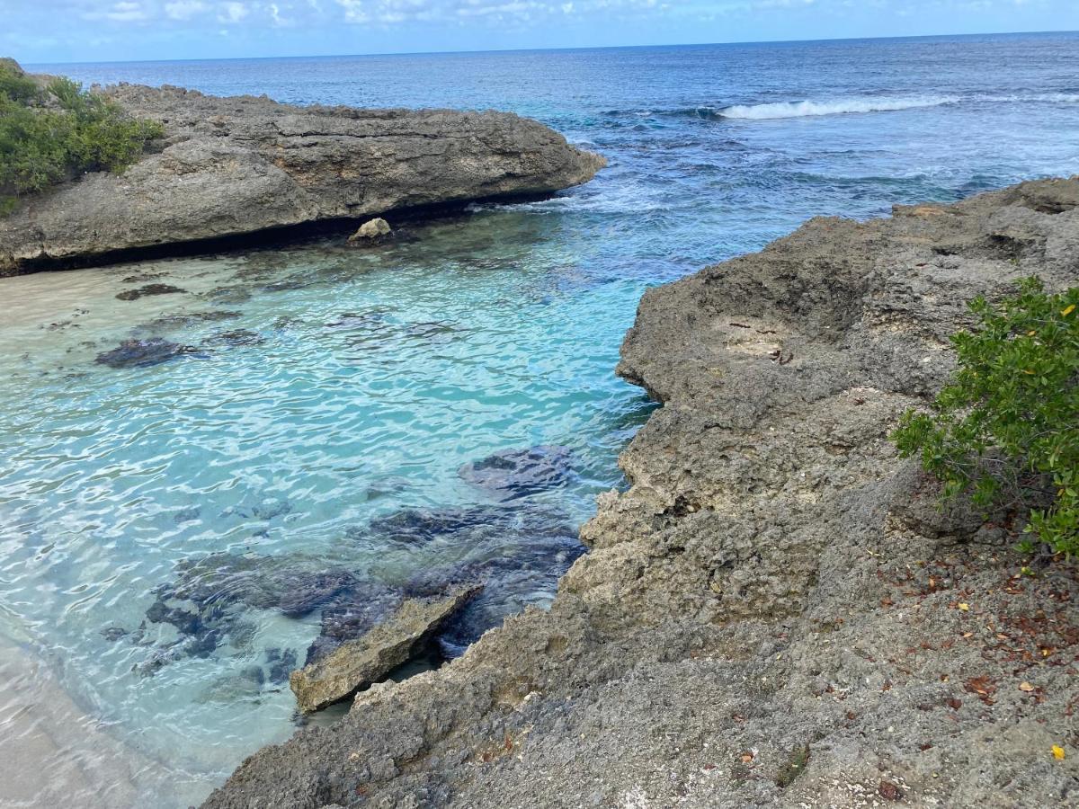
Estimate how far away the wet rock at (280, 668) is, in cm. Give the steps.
Edges: (280, 648), (280, 685)
Real size ≈ 29.9 cm
Size in the image = 685 − 648 = 37 px
Focal length ≈ 780 px
Distance from the camera = focal length × real size ÷ size in the image = 780 × 29.9 ÷ 37 = 630.3 cm
